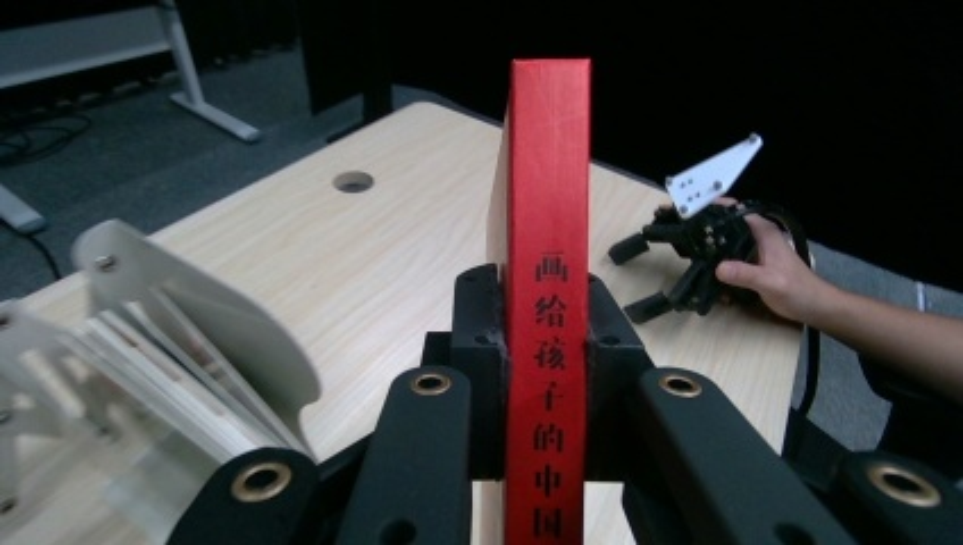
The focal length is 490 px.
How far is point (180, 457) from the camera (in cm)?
33.8
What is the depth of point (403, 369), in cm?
41.3
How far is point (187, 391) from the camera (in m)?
0.235
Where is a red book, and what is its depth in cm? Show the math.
Pixel: (546, 119)
Edges: (504, 301), (586, 302)
Size in the image = sqrt((586 - 504)^2 + (302 - 301)^2) = 82 px
True size ≈ 1.3 cm
Distance from the camera = focal length * true size / size in the image = 490 * 1.3 / 82 = 7.8 cm
